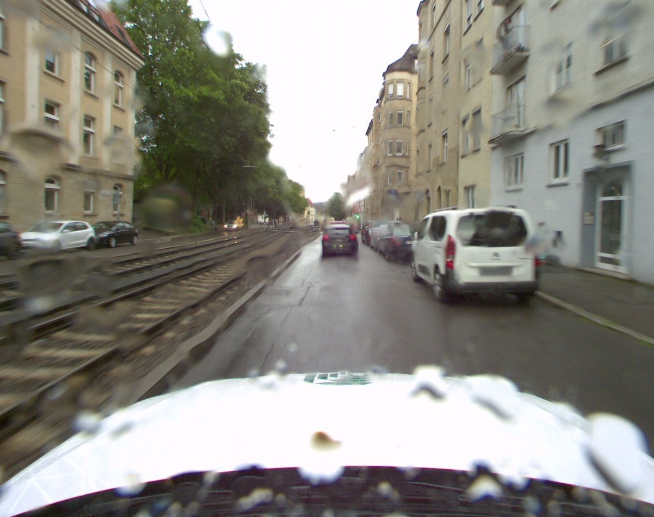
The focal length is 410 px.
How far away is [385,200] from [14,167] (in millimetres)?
39831

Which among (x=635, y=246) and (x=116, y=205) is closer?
(x=635, y=246)

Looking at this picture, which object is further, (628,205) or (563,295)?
(628,205)

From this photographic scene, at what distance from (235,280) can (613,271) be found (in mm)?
9242

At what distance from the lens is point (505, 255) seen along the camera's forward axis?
674 cm

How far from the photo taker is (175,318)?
6.32 meters

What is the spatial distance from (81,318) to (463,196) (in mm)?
18565

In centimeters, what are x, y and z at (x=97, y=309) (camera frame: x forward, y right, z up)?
(692, -381, -81)

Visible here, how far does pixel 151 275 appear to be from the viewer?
1071 centimetres

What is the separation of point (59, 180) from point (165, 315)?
882 inches

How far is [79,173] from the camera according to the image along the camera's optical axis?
2572cm

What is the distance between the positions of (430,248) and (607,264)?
5514 millimetres

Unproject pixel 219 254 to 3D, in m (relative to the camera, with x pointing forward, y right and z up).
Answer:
(16.88, -4.40, 0.19)

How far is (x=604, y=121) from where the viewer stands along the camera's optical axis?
32.0 ft

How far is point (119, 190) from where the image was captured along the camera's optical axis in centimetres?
3108

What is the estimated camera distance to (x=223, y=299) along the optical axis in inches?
319

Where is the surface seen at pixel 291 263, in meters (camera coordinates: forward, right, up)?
(14.92, -1.29, -0.12)

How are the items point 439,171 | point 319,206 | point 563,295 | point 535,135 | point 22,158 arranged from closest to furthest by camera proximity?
1. point 563,295
2. point 535,135
3. point 22,158
4. point 439,171
5. point 319,206

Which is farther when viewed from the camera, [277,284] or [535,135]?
[535,135]

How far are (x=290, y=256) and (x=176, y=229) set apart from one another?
80.4 feet

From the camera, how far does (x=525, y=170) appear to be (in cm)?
1404

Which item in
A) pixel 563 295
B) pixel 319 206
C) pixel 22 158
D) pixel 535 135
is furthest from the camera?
pixel 319 206

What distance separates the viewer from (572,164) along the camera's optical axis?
11.2 m
